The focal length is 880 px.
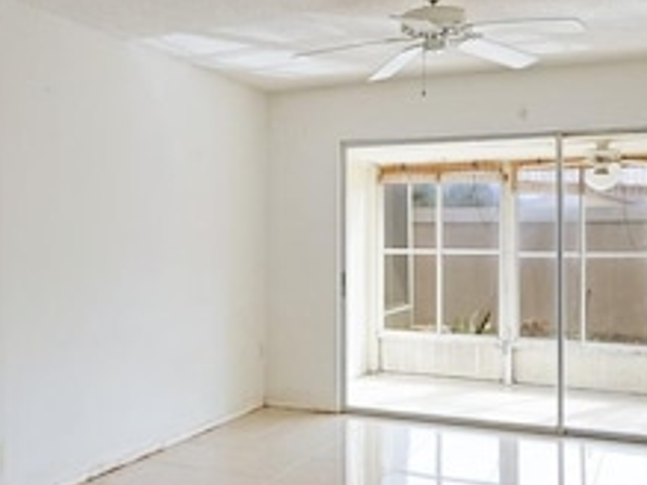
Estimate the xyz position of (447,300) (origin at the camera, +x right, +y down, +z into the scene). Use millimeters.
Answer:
(1048, 503, 7991)

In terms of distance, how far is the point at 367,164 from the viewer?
795 cm

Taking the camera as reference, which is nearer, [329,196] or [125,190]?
[125,190]

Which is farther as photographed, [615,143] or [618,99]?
[615,143]

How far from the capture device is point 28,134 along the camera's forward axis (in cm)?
394

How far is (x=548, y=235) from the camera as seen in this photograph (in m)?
7.61

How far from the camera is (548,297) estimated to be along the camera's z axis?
7635 millimetres

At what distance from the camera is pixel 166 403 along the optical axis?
5141 mm

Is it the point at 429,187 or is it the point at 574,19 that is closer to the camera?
the point at 574,19

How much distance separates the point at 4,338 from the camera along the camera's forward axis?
380 centimetres

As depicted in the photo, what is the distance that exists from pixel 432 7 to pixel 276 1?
68 cm

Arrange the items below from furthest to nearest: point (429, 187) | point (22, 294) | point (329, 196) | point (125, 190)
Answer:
point (429, 187) → point (329, 196) → point (125, 190) → point (22, 294)

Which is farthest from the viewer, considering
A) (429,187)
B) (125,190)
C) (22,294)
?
(429,187)

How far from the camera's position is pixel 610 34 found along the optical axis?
15.5 feet

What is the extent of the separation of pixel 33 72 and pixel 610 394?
5.25 m

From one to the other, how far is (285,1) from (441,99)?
215 cm

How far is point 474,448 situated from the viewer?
17.5ft

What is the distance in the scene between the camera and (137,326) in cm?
483

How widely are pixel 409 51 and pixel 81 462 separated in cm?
256

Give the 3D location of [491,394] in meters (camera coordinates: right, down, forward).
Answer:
(1.27, 1.18, 7.13)

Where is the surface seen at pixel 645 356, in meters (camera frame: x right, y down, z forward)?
(2.46, 0.88, 7.28)

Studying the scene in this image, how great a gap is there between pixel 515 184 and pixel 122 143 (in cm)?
396

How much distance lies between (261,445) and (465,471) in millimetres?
1180
